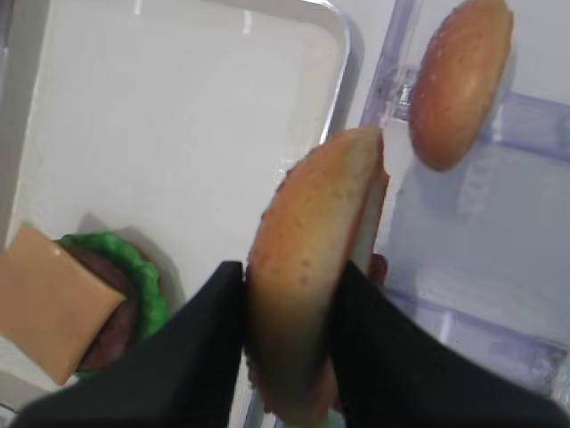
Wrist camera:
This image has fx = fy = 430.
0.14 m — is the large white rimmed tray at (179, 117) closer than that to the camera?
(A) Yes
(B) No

B

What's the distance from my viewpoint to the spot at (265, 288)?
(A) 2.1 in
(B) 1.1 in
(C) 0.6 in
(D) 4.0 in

D

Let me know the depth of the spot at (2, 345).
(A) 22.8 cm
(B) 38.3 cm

B

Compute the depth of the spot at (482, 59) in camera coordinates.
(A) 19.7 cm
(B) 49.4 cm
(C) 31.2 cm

A

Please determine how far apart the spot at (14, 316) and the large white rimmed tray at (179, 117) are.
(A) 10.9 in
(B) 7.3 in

B

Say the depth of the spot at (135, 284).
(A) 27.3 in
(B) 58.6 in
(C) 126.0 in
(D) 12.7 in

D

